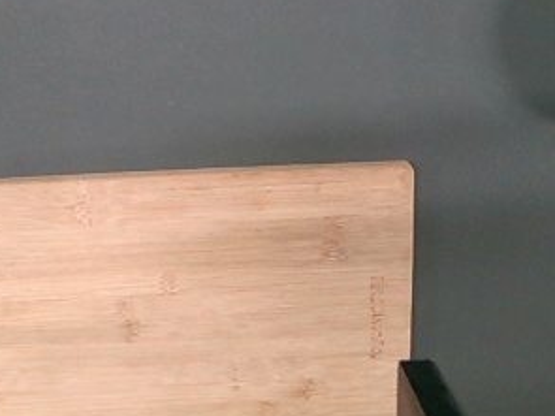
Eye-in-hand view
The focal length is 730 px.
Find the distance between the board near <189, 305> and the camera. about 0.553 metres
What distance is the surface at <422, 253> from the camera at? about 0.564 metres
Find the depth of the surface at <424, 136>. about 0.535 metres
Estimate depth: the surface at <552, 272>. about 0.578 metres
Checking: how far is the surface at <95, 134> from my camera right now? about 0.515 metres
